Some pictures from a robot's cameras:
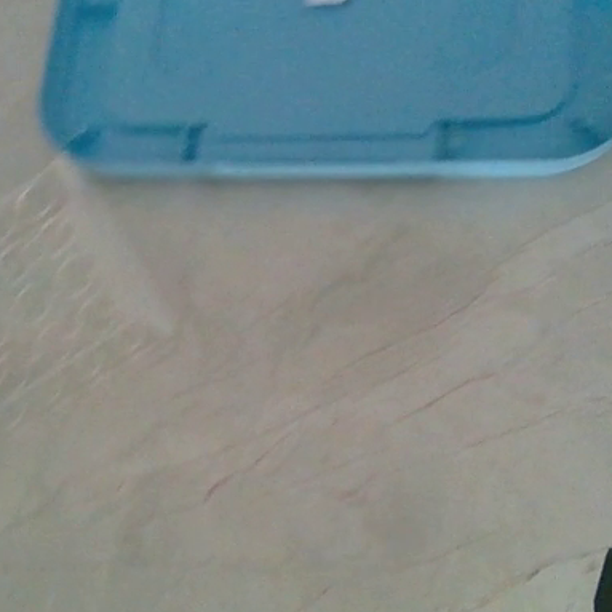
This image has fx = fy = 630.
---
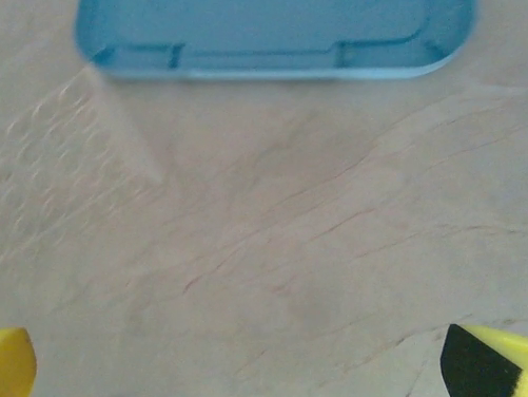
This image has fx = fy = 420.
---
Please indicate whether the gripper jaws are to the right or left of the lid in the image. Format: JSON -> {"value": "right"}
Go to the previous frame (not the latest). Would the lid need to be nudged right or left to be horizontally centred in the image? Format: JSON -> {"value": "right"}
